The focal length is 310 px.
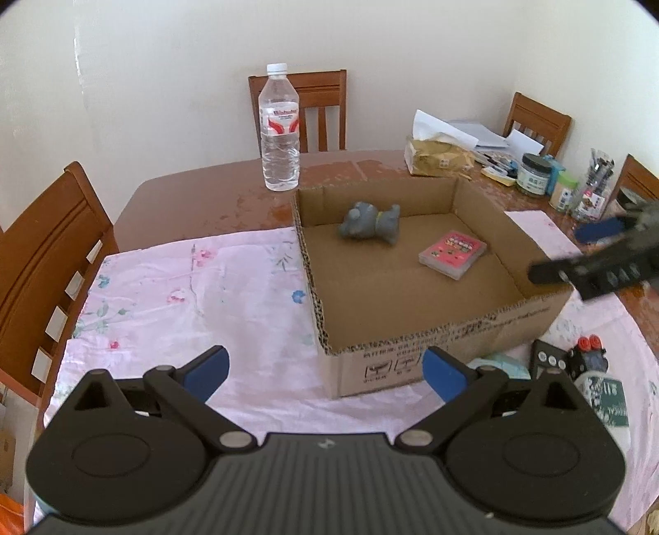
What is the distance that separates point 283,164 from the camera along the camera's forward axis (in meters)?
0.485

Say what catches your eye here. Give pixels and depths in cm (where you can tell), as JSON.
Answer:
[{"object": "cardboard box", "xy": [452, 350]}, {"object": "grey toy", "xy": [370, 224], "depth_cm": 36.2}, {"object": "water bottle", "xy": [280, 132]}, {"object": "pink cloth", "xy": [185, 296], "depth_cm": 32.9}]

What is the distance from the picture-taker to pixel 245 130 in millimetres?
1142

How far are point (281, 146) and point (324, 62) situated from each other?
2.796 ft

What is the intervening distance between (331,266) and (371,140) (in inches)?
44.92

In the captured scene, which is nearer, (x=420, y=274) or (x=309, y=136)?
(x=420, y=274)

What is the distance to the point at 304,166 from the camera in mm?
591

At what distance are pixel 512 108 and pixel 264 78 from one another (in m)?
1.196

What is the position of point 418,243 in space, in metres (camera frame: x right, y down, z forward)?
(0.119, -0.043, 0.382)

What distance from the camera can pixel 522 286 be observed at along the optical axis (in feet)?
1.003

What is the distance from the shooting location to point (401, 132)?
1287 mm

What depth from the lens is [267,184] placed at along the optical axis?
514 millimetres

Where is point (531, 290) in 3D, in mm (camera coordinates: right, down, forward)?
(232, 16, 289)

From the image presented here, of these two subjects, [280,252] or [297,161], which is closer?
[280,252]

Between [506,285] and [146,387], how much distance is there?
35.9cm

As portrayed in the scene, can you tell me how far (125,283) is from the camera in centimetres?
34.3

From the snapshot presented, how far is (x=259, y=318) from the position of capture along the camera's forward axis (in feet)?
1.013

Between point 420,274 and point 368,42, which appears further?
point 368,42
